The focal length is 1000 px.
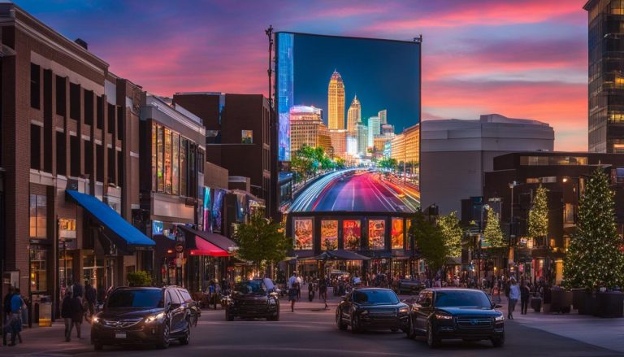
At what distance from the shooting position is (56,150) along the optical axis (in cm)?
4656

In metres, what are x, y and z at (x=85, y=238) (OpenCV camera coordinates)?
(-11.15, 2.96, 49.38)

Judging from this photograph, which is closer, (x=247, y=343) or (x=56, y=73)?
(x=247, y=343)

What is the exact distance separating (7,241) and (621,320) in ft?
83.2

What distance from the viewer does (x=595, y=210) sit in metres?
47.9

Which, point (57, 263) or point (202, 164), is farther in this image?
point (202, 164)

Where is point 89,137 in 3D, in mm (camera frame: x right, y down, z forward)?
(-11280, -2062, 50875)

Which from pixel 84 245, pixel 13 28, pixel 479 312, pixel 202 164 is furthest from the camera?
pixel 202 164

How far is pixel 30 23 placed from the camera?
42.2m

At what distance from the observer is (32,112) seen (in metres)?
43.0

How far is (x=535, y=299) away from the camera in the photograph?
51.3 m

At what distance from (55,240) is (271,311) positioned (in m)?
10.2

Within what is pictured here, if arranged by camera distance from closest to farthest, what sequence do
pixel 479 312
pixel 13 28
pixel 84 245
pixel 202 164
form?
pixel 479 312 → pixel 13 28 → pixel 84 245 → pixel 202 164

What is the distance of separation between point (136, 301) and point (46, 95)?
1894 cm

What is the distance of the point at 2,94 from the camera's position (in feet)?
133

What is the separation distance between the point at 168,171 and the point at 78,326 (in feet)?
111

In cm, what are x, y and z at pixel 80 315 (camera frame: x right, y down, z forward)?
(-740, 440, 3209)

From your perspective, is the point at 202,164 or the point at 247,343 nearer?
the point at 247,343

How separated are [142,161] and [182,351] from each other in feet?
114

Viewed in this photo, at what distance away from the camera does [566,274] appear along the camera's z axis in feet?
157

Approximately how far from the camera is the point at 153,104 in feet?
204

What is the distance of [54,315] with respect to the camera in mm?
44469

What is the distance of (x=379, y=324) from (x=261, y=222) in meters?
43.8
